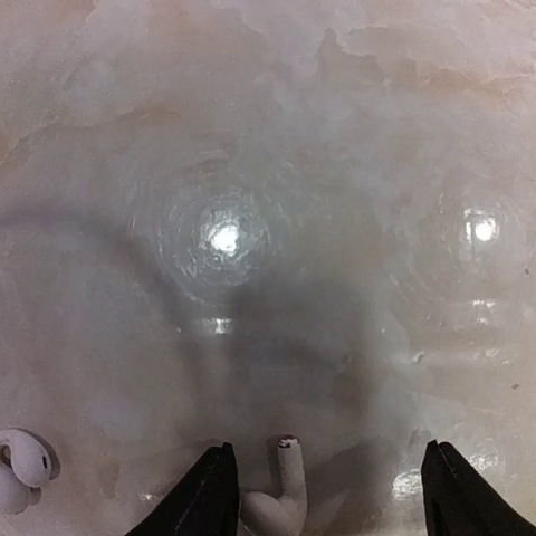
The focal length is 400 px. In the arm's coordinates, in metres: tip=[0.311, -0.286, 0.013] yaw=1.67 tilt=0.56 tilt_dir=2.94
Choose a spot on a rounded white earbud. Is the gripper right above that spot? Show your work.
Rounded white earbud: at (268, 516)
Where the gripper would land: (325, 454)
Error right in the image ≈ -0.017 m
Error up in the image ≈ -0.018 m
Image right, in the arm's axes = (cos(yaw), sin(yaw)) = (cos(1.67), sin(1.67)) = (-0.099, 0.995)
Image up, in the arm's axes = (-sin(yaw), cos(yaw)) = (-0.995, -0.099)
Move = error right · image right + error up · image up = -0.017 · (-0.099, 0.995) + (-0.018) · (-0.995, -0.099) = (0.020, -0.015) m
Goal = tip + move = (0.311, -0.286) + (0.020, -0.015) = (0.331, -0.301) m
Distance to move = √(0.020² + (-0.015)²) = 0.025 m
Lined up (within 0.02 m)? 0.025 ≥ 0.02, so no
